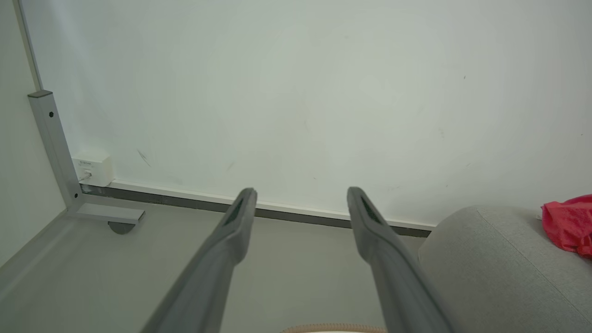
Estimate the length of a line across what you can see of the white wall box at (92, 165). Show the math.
Real span ≈ 11.3 cm
Edges: (88, 149), (98, 186)
Span in pixels = √((98 - 88)² + (186 - 149)²) = 38 px
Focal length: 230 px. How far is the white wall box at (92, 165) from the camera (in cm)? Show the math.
Depth = focal length · real span / span in pixels = 230 · 11.3 / 38 = 68.4 cm
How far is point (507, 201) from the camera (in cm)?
86.9
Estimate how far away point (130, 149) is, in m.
0.672
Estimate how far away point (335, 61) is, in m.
0.581
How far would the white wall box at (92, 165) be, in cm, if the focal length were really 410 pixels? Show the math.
Depth = focal length · real span / span in pixels = 410 · 11.3 / 38 = 121.9 cm
